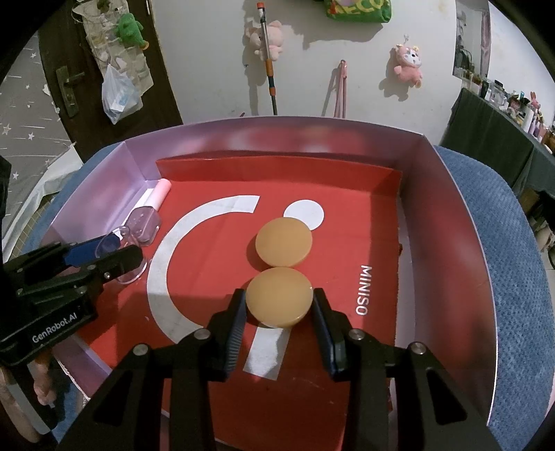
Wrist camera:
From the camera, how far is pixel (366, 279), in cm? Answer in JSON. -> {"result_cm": 13.2}
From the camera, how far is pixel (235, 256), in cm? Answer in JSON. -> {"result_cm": 15.8}
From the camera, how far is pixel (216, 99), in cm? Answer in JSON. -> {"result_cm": 110.0}
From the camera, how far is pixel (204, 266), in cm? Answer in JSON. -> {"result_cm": 15.5}
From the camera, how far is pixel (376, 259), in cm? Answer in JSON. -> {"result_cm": 13.8}
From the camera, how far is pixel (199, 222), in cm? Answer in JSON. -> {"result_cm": 18.2}
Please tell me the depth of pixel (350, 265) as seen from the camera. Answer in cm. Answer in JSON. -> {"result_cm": 13.9}
